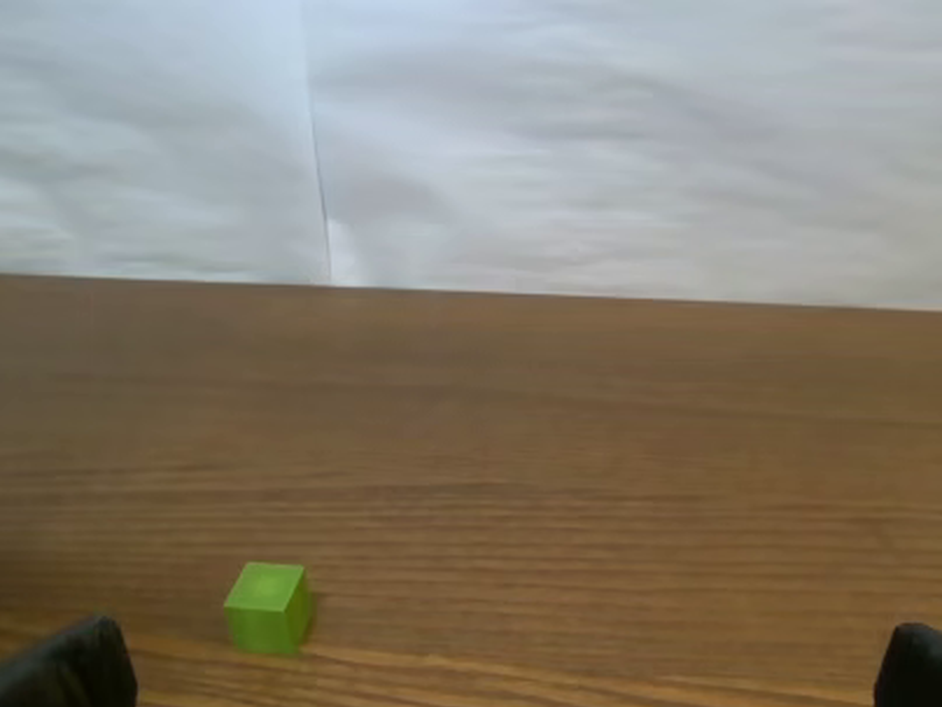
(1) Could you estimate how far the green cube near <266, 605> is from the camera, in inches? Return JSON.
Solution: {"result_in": 12.0}
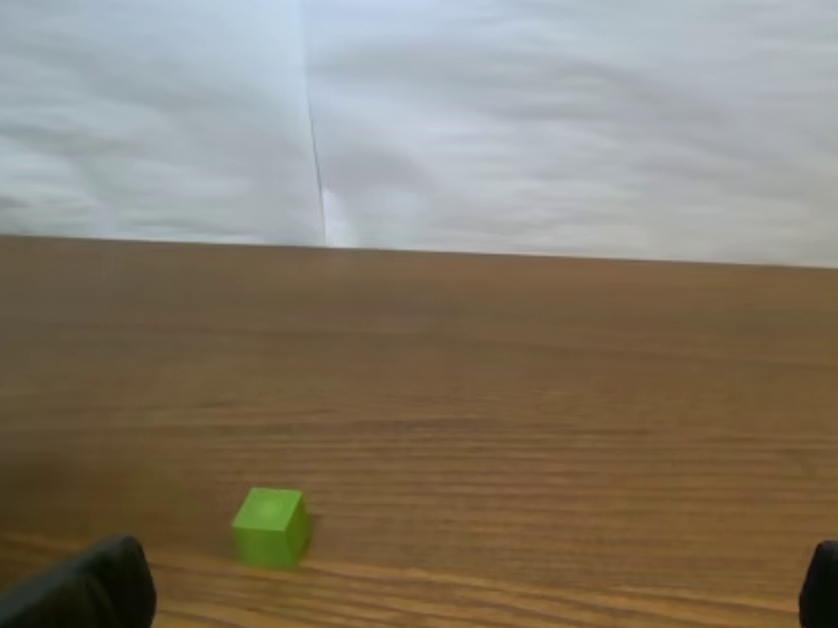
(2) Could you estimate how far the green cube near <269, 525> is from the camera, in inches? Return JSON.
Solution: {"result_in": 12.0}
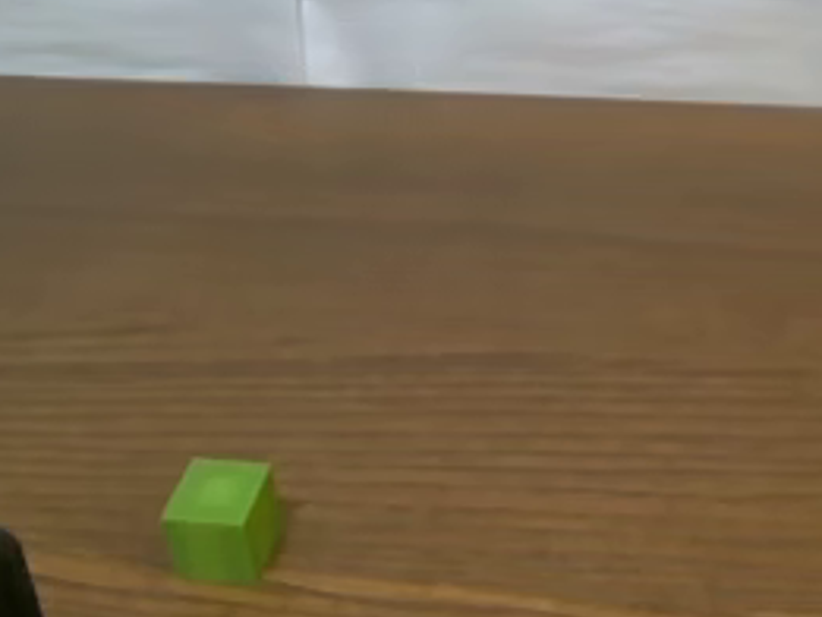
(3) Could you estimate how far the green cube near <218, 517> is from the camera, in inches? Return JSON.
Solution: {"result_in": 12.0}
